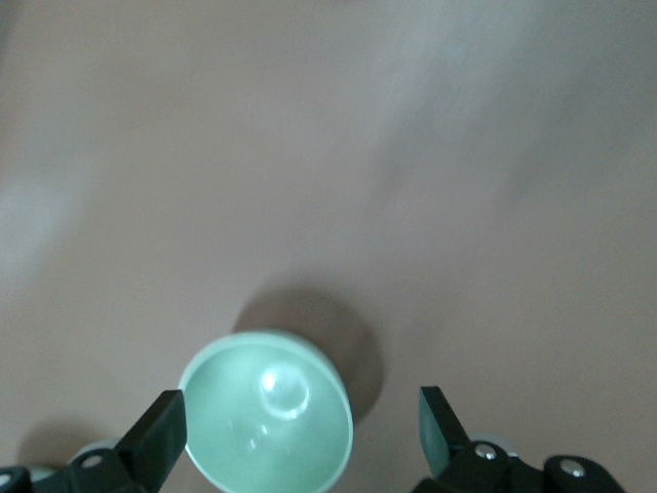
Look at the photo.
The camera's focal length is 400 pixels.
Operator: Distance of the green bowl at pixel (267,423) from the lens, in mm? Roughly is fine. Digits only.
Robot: 310
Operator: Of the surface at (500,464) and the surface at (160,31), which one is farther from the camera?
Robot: surface at (160,31)
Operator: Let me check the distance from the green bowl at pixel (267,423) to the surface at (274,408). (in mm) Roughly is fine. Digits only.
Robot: 13
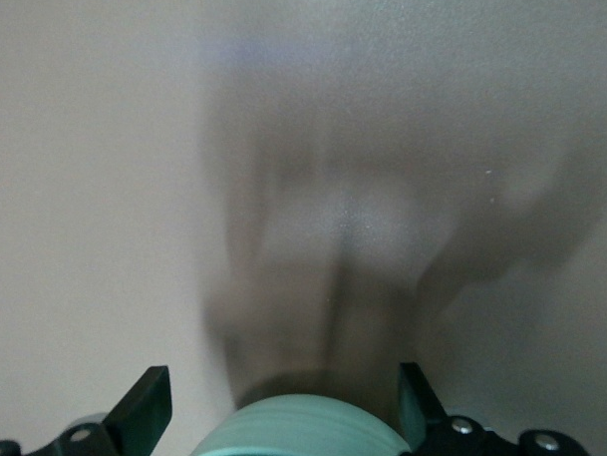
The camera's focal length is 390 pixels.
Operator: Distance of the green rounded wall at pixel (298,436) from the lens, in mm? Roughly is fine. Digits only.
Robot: 141
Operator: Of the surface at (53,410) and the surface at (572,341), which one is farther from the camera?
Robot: surface at (53,410)
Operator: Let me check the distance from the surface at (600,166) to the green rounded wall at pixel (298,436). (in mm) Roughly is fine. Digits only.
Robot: 143
